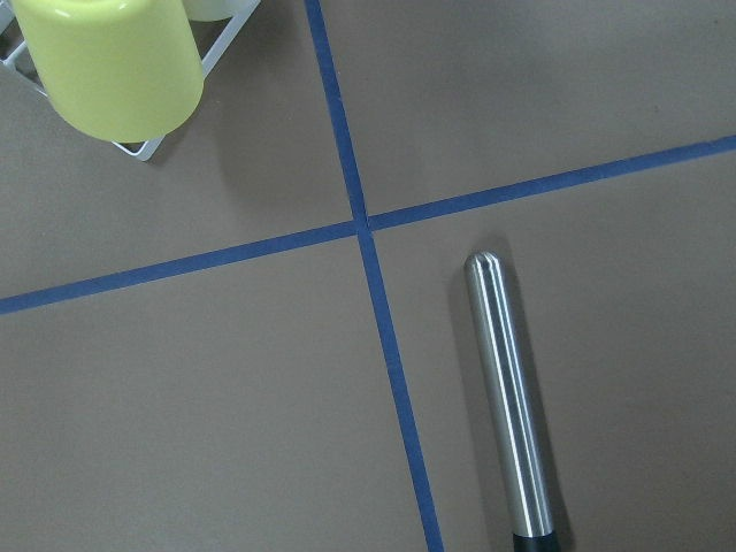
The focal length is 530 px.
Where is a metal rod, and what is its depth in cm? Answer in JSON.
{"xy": [527, 499], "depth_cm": 32.6}
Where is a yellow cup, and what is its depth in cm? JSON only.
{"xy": [119, 63], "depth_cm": 22.2}
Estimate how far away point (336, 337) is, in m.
0.345
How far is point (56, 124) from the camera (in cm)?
34.8
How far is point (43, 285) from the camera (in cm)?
34.6
